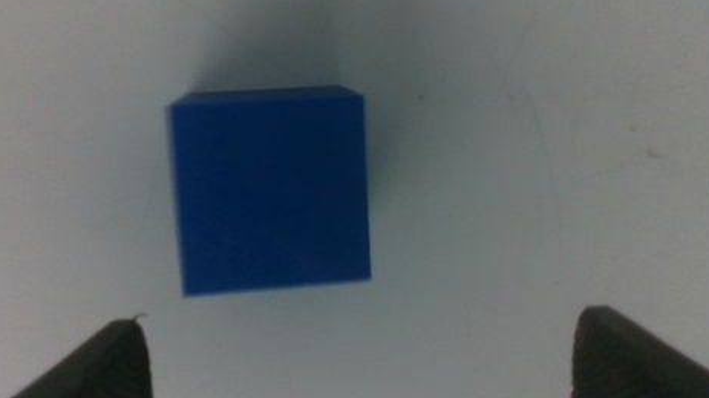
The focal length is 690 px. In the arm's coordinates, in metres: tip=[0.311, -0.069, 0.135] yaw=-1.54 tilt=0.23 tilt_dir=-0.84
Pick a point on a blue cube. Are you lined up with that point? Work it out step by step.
Blue cube: at (270, 190)
Going straight down, the gripper lands at: (311, 256)
Error right in the picture ~ -0.009 m
Error up in the picture ~ 0.018 m
Picture right, in the arm's axes = (cos(yaw), sin(yaw)) = (cos(-1.54), sin(-1.54)) = (0.031, -1.000)
Picture up, in the arm's axes = (-sin(yaw), cos(yaw)) = (1.000, 0.031)
Move = error right * picture right + error up * picture up = -0.009 * (0.031, -1.000) + 0.018 * (1.000, 0.031) = (0.018, 0.010) m
New position = tip + move = (0.311, -0.069) + (0.018, 0.010) = (0.329, -0.059) m
Length of the move = sqrt(0.018**2 + 0.010**2) = 0.021 m
Lined up (within 0.02 m)? 0.021 >= 0.02, so no
